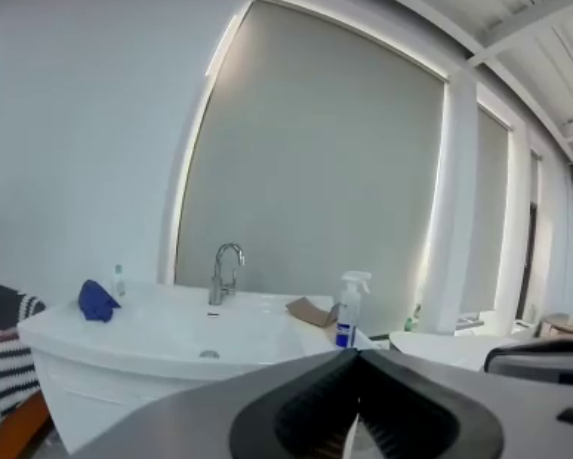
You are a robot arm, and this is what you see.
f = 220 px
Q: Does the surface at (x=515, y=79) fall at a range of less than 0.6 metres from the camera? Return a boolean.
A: false
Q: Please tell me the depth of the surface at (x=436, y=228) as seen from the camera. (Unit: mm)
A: ~1320 millimetres
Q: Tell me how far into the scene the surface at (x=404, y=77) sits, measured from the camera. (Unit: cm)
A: ~132.7 centimetres
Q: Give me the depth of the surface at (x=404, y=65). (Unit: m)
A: ~1.328 metres
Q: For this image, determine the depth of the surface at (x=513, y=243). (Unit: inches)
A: ~54.4 inches
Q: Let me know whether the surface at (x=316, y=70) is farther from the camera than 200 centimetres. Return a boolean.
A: false
